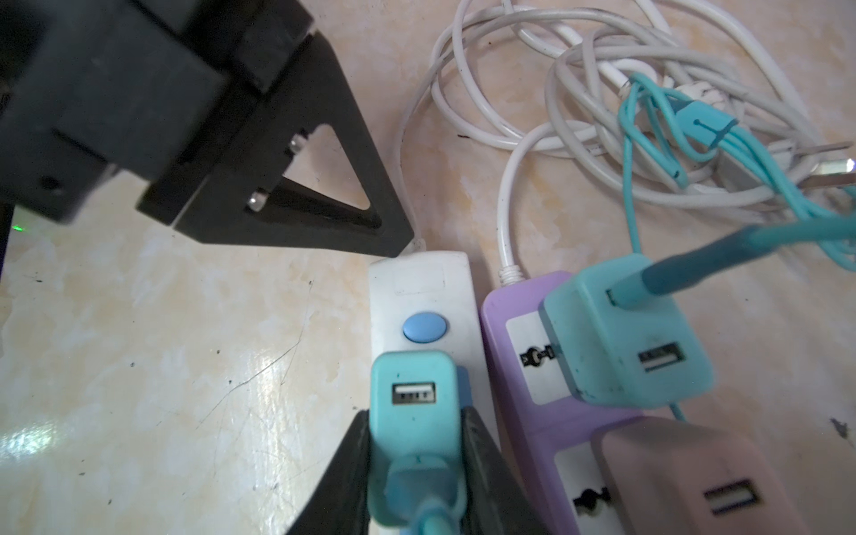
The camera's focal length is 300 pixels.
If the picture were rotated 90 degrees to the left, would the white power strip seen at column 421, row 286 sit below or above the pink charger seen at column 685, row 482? Below
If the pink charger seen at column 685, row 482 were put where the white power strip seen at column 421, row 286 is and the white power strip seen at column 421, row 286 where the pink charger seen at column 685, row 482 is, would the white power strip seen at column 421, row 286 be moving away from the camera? No
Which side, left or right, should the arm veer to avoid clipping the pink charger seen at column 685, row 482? Left
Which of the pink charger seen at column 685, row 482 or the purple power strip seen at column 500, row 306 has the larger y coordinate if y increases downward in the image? The pink charger
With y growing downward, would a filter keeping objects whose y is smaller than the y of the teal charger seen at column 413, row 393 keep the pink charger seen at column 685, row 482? No
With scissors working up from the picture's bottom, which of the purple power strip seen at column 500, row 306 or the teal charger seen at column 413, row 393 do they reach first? The teal charger
